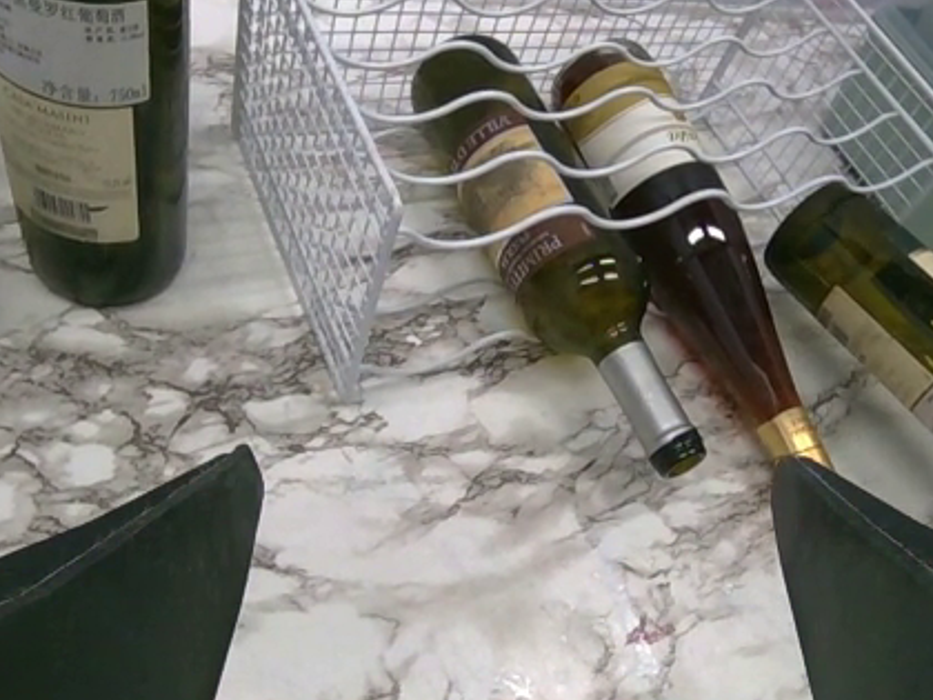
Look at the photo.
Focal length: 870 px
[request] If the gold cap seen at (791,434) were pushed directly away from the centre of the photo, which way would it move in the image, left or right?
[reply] right
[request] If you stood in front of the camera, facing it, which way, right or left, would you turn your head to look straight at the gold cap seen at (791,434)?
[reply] left
